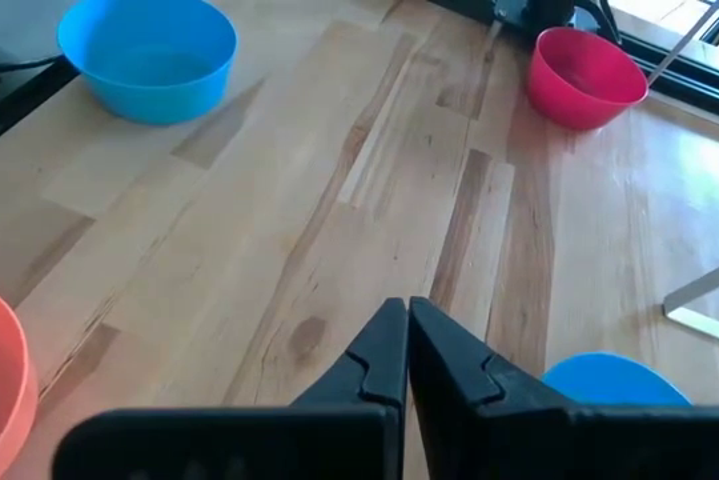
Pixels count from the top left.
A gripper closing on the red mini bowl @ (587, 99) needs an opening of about 10.9 centimeters.
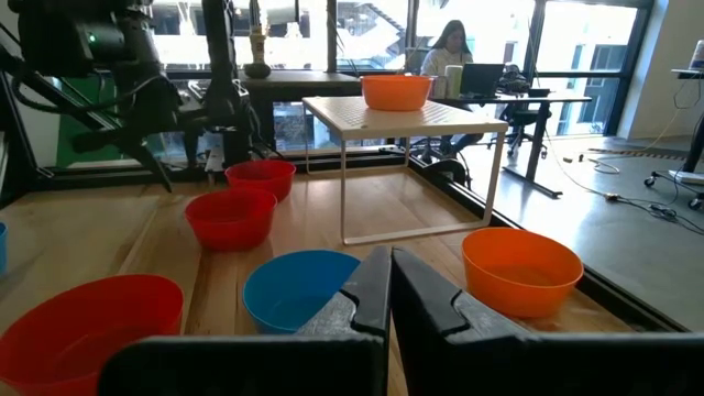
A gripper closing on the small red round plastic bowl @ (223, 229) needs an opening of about 10.2 centimeters.
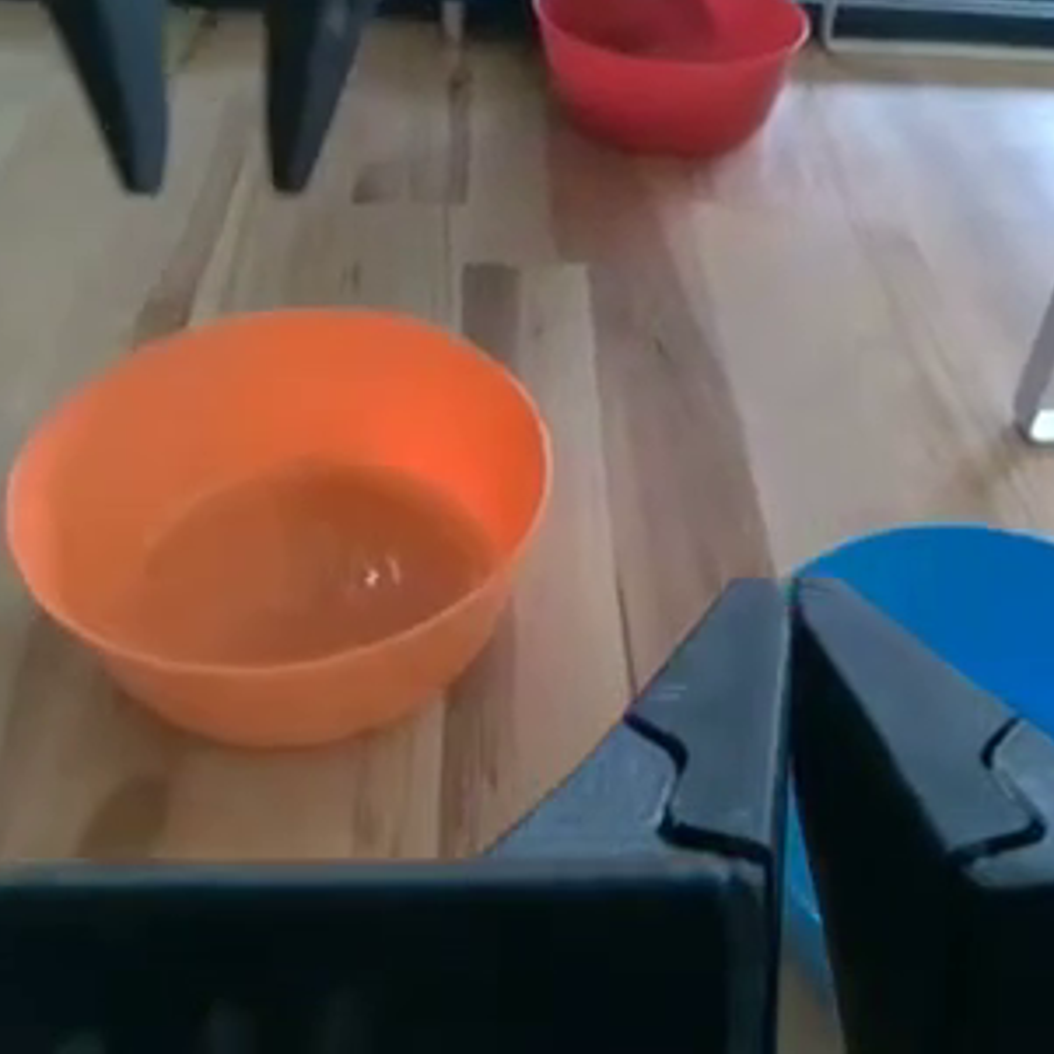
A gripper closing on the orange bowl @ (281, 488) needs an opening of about 11.7 centimeters.
